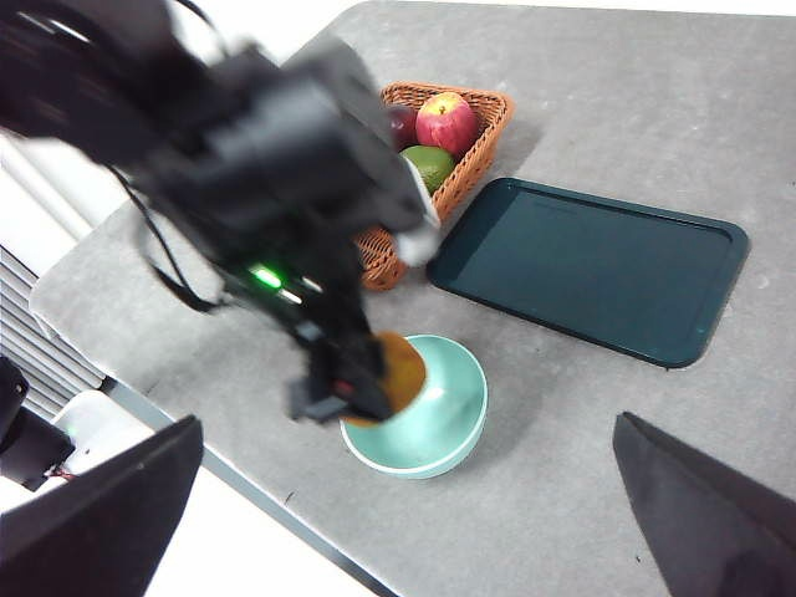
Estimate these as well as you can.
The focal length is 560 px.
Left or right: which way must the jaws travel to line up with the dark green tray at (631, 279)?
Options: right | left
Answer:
right
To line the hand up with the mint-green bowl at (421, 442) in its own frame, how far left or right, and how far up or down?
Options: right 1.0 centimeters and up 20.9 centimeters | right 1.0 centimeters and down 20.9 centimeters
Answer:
right 1.0 centimeters and down 20.9 centimeters
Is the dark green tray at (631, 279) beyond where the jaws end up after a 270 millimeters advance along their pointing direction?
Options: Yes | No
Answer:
Yes
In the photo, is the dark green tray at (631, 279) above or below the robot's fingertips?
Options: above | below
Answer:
above
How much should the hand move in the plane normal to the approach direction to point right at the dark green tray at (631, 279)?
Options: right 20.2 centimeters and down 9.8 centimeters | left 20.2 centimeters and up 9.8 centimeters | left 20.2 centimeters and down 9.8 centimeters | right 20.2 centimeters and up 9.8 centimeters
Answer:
right 20.2 centimeters and down 9.8 centimeters
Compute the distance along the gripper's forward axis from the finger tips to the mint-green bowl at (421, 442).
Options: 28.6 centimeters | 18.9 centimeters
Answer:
28.6 centimeters
